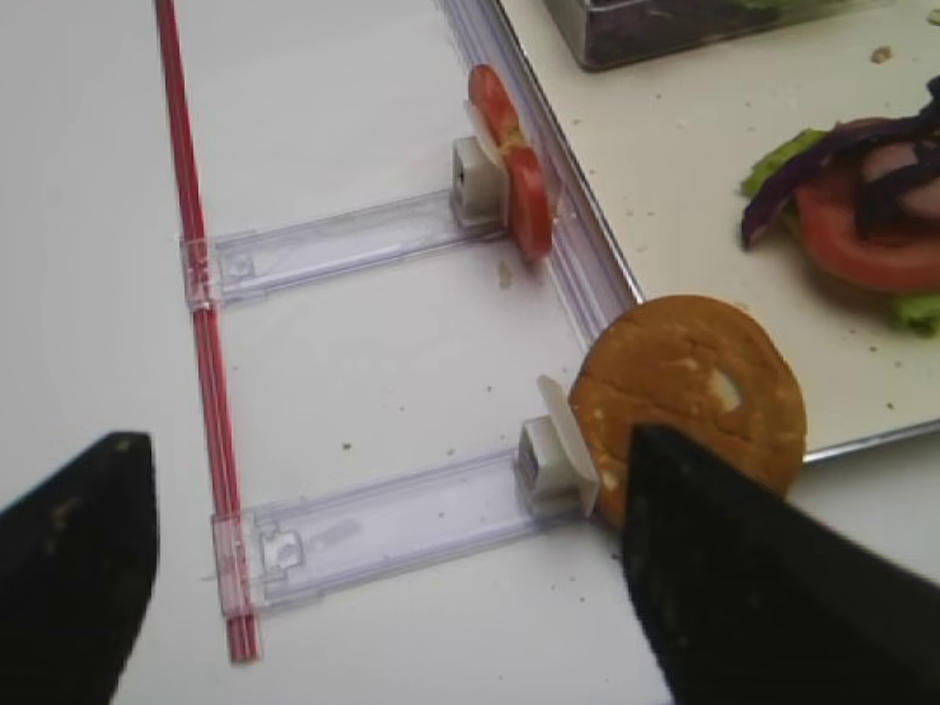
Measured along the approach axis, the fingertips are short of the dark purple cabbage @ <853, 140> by 0.255 m.
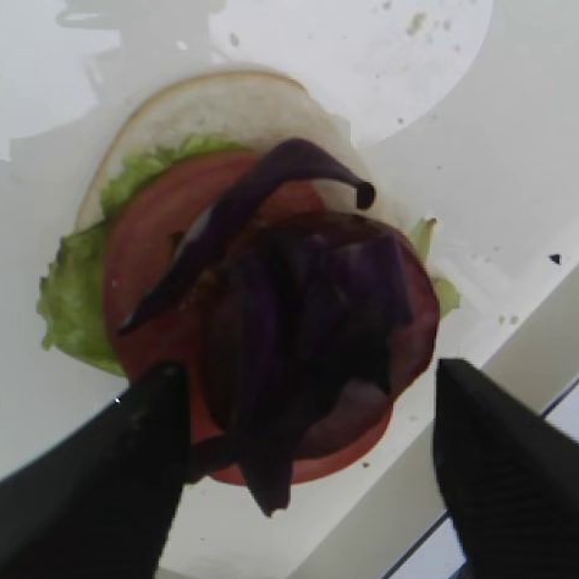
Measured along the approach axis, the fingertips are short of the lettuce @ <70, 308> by 0.030 m.
